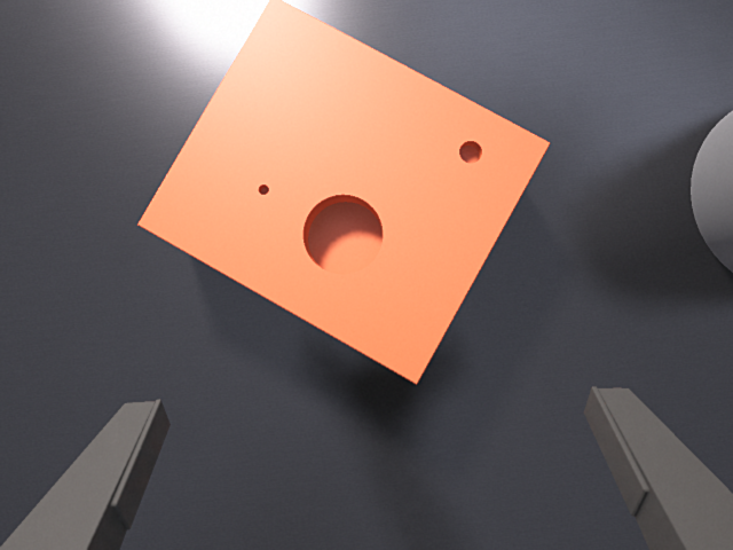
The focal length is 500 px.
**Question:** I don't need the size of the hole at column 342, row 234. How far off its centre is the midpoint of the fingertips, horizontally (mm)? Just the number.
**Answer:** 61

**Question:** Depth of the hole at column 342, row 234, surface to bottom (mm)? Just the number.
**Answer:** 17

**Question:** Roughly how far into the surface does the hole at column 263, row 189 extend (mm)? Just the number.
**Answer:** 5

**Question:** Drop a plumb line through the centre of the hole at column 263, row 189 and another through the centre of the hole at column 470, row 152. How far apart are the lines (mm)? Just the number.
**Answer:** 100

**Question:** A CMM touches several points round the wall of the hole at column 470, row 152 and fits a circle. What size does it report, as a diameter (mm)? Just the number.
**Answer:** 11

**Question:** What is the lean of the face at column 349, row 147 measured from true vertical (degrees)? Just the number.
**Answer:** 90

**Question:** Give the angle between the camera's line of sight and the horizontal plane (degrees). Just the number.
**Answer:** 86

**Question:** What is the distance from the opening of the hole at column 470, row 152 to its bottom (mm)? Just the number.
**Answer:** 7

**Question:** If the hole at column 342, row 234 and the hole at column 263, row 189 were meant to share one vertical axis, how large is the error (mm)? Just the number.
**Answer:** 44

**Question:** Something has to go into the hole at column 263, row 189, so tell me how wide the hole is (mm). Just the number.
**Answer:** 5

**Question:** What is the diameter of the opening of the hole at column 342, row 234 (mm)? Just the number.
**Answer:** 38

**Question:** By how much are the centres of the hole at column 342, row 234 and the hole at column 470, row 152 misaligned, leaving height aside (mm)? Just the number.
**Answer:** 72

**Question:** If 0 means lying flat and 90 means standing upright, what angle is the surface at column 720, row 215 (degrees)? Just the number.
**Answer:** 85

